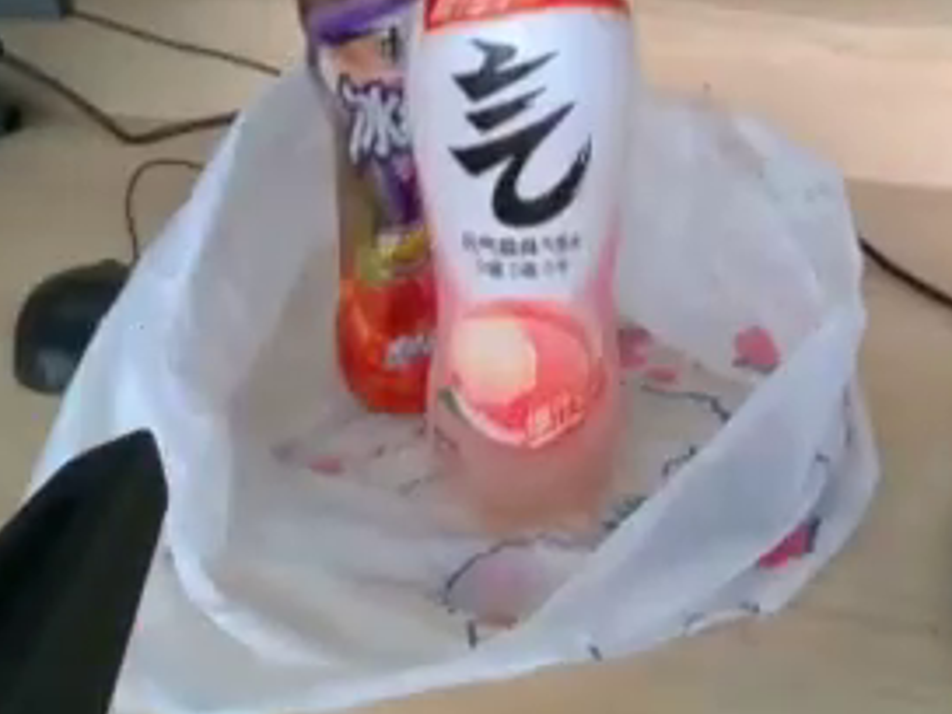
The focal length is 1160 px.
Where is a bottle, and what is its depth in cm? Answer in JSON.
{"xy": [523, 54], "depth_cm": 29.0}
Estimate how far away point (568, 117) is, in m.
0.299
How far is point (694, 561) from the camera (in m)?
0.337
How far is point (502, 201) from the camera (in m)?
0.313
